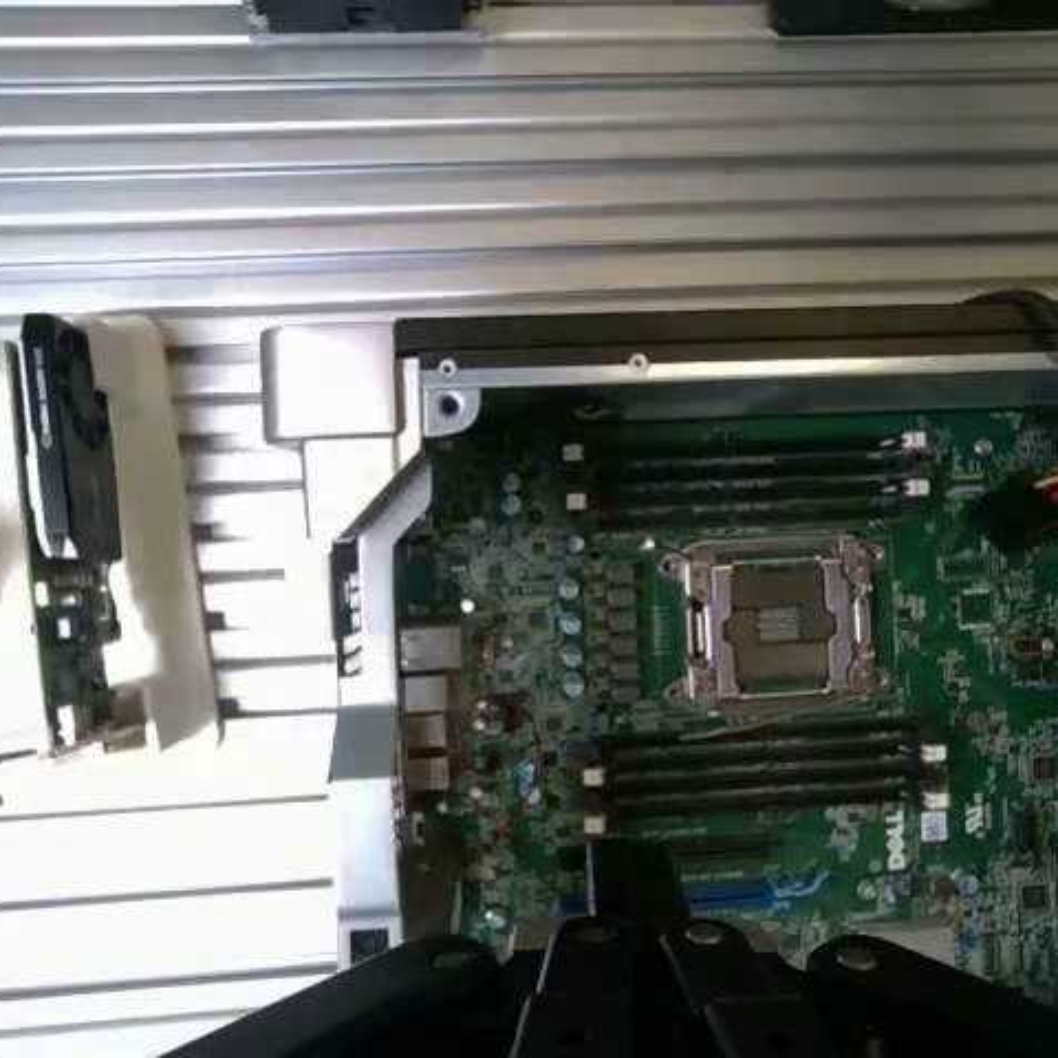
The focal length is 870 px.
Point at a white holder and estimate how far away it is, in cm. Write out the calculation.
Location: (173, 664)
Endpoints: (112, 317), (169, 743)
Apparent size = sqrt((169 - 112)^2 + (743 - 317)^2) = 430 px
Actual size ≈ 18.7 cm
Distance = focal length * actual size / apparent size = 870 * 18.7 / 430 = 37.8 cm
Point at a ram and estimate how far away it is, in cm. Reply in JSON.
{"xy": [73, 620], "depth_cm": 31.8}
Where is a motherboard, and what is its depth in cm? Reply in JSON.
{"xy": [986, 664], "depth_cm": 39.1}
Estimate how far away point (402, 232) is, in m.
0.40
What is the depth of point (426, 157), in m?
0.40
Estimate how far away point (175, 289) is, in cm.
39.0
